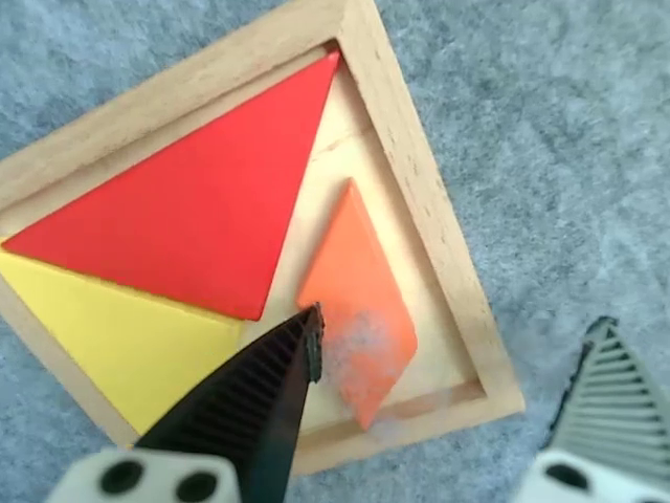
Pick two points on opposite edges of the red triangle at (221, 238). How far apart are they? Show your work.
Actual size ≈ 4.6 cm
Edges: (168, 146), (262, 308)
Size in pixels = √((262 - 168)² + (308 - 146)²) = 187 px
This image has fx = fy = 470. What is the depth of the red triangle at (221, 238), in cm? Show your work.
Depth = focal length · actual size / size in pixels = 470 · 4.6 / 187 = 11.6 cm
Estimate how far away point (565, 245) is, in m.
0.123
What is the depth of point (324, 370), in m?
0.135
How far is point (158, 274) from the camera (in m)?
0.119
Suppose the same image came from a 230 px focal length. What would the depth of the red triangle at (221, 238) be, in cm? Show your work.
Depth = focal length · actual size / size in pixels = 230 · 4.6 / 187 = 5.7 cm
